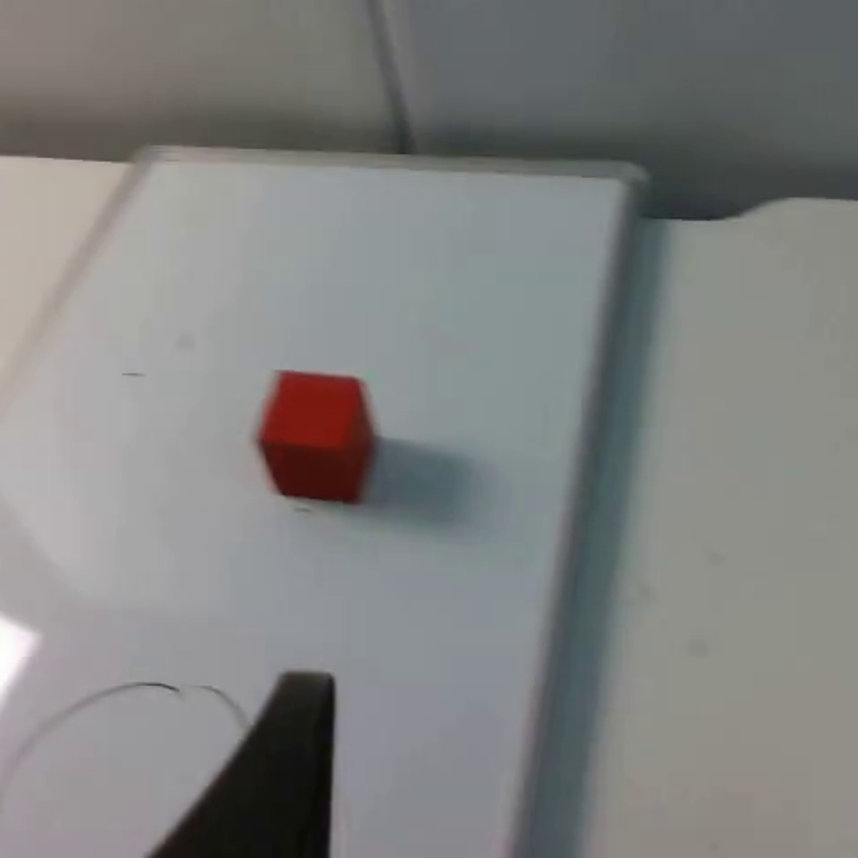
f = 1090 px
Q1. camera fixed. does the circle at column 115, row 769 move left or right to get centred horizontally?
A1. Right.

Q2. Locate the circle first; is the red cube at column 315, row 437 on its left or right side in the image?
A2. Right.

Q3. Is the red cube at column 315, row 437 thinner than 2.8 centimetres across?
A3. No.

Q4. Relative to where the circle is in the frame, is the red cube at column 315, row 437 up or down?
A4. Up.

